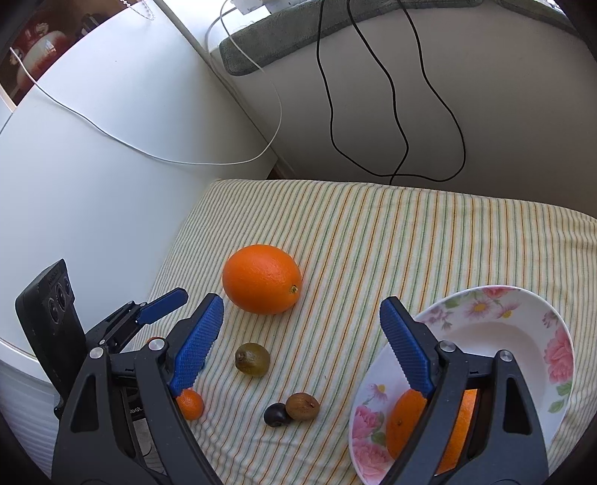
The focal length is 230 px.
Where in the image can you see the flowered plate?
(524,337)

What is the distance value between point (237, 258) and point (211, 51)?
40.1cm

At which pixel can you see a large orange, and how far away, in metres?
[261,279], 0.184 metres

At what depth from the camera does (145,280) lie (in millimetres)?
335

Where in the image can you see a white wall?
(92, 186)

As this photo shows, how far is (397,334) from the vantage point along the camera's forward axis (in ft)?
0.295

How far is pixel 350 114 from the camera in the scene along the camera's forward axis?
0.315 meters

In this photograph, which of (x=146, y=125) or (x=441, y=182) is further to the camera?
(x=441, y=182)

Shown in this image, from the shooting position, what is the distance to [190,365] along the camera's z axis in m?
0.070

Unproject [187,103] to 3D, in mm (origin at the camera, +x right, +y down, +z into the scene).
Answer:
(-202, -250, 328)

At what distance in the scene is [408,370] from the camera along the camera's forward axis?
0.073 m

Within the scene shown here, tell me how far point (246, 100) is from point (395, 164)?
31.2cm

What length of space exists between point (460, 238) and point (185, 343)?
8.24 inches

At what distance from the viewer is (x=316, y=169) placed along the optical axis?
490mm

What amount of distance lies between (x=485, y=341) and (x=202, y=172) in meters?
0.467

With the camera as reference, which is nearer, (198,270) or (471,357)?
(471,357)

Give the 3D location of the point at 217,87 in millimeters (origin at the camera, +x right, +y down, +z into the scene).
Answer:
(-162, -309, 367)

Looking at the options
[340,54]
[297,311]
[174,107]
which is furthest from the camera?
[174,107]

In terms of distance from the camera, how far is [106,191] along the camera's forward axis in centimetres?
25.3

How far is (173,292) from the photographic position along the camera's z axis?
19.7cm
